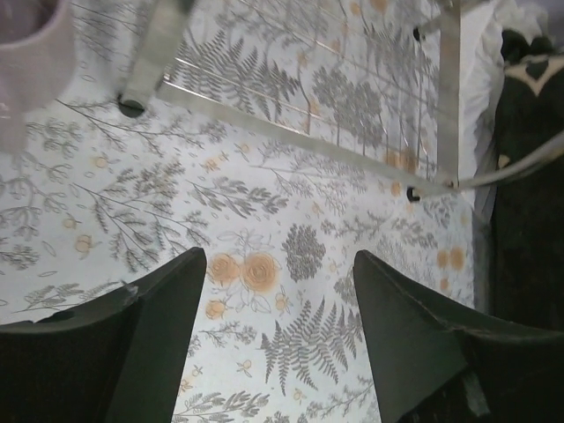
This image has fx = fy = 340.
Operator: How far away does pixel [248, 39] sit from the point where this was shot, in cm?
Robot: Estimated at 36.6 cm.
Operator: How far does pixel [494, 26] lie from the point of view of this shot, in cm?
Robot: Maybe 63.4 cm.
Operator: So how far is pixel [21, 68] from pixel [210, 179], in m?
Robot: It comes to 0.163 m.
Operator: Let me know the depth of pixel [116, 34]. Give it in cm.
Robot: Roughly 29.3 cm from the viewpoint.
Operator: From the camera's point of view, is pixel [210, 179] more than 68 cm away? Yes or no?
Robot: no
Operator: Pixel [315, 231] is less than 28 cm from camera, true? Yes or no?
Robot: no
